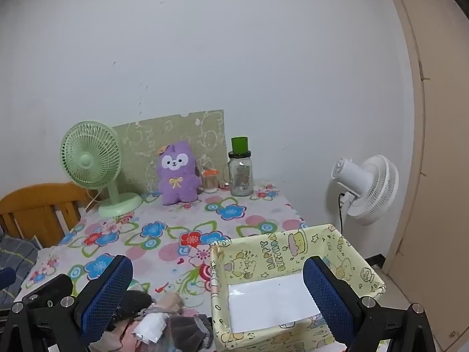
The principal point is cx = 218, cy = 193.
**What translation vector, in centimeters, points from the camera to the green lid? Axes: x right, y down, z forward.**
(7.0, -15.9, 61.5)

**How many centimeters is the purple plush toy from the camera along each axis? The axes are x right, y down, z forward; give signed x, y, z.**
(-13.8, -10.5, 66.1)

